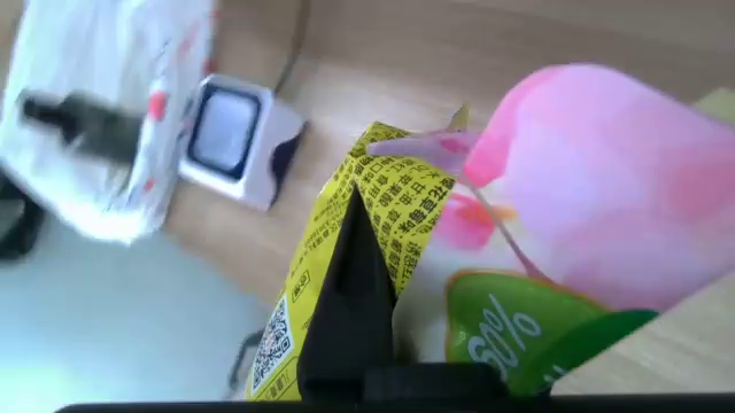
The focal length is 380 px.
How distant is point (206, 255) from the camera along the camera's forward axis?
423mm

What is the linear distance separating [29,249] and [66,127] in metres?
1.749

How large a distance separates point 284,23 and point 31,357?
6.165 feet

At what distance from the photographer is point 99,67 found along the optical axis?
47.6cm

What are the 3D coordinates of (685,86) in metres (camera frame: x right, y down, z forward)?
(0.255, -0.095, 0.293)

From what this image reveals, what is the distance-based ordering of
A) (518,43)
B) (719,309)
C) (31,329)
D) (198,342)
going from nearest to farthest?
(719,309) → (518,43) → (198,342) → (31,329)

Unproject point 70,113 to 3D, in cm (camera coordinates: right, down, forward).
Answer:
(-30.7, -9.6, 38.4)

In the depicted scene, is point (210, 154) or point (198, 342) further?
point (198, 342)

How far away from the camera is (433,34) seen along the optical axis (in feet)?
1.243

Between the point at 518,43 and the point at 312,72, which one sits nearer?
the point at 518,43

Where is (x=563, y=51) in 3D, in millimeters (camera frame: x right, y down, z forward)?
(178, -139, 332)

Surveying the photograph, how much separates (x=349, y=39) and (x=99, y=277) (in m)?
1.590

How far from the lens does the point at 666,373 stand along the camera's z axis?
263mm

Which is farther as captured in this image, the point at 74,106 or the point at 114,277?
the point at 114,277

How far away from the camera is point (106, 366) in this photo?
4.564 feet

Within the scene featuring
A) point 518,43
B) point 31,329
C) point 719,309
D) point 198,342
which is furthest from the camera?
point 31,329

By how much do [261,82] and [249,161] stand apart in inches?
5.43

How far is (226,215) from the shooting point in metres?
0.423

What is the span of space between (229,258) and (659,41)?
45.3 cm

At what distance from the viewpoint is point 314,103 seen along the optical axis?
411mm

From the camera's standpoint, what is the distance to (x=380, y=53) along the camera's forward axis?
15.57 inches

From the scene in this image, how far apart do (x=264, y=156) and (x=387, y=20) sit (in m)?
0.199

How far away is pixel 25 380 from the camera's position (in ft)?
4.948
